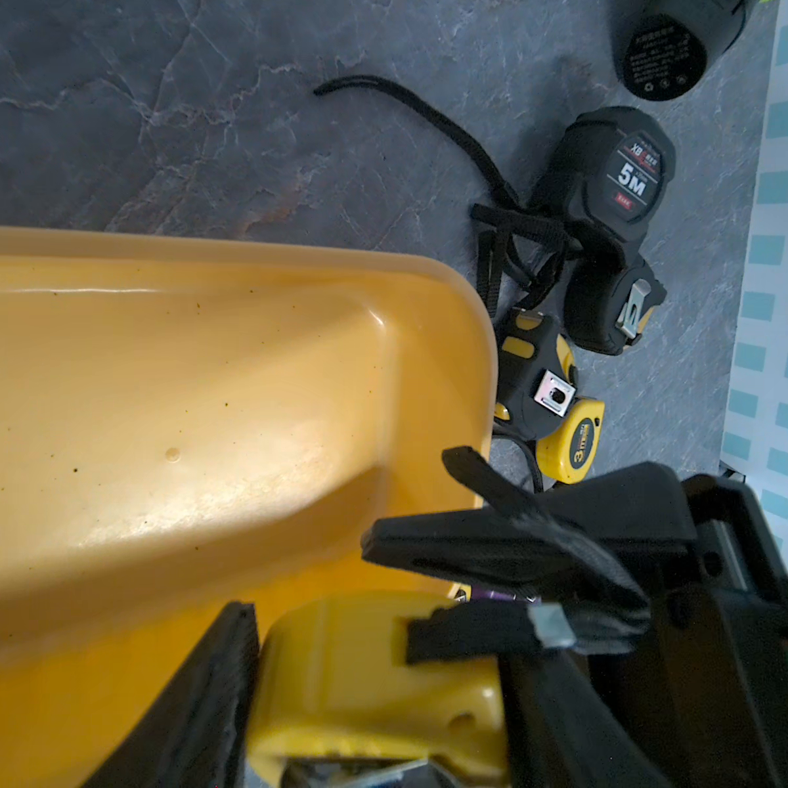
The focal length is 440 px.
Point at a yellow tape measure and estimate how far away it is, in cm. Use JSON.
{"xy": [347, 670], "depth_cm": 7.3}
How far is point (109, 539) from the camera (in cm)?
18.2
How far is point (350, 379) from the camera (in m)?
0.23
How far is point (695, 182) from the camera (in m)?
0.36
